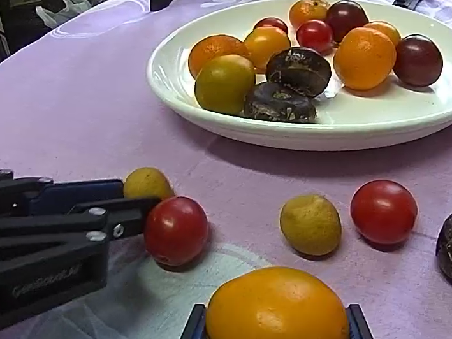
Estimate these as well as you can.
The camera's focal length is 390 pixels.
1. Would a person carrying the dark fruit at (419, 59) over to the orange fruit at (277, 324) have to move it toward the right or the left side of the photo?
Left.
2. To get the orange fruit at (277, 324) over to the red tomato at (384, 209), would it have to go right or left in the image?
Right.
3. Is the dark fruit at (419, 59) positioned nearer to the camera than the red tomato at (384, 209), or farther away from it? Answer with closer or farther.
Farther.
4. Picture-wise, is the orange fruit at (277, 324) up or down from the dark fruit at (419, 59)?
Down.
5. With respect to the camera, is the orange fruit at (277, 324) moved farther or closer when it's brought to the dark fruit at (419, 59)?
Farther.
